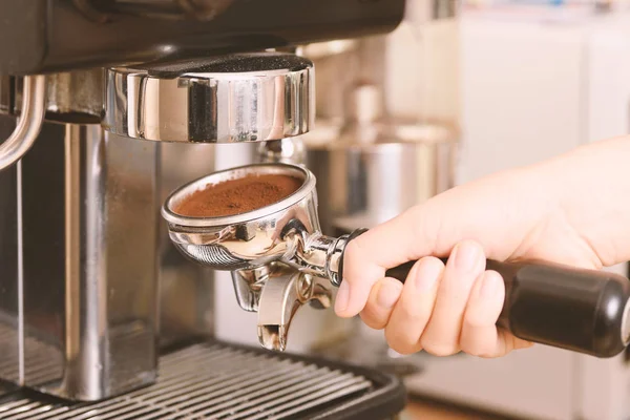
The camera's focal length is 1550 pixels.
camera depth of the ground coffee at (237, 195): 26.8 inches
